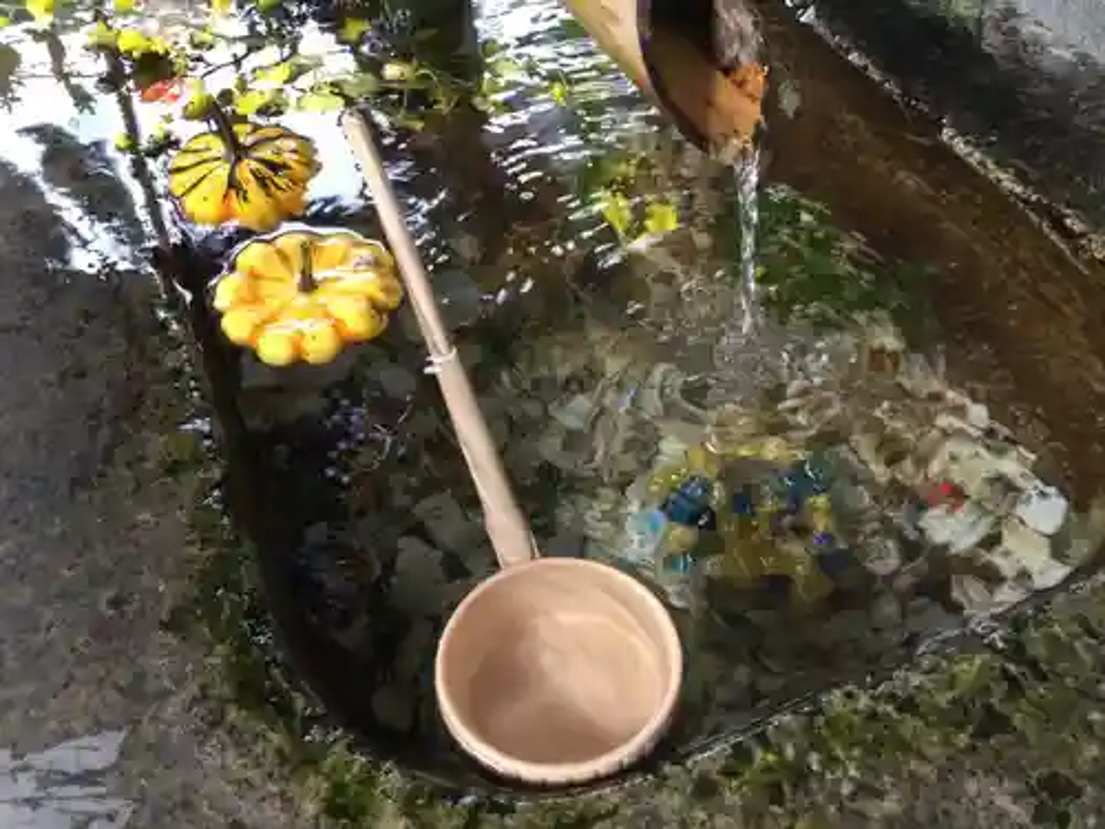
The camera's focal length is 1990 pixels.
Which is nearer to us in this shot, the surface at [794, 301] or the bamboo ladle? The bamboo ladle.
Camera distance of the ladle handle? Estimated at 39.6 inches.
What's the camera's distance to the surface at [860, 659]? Looks like 39.0 inches.
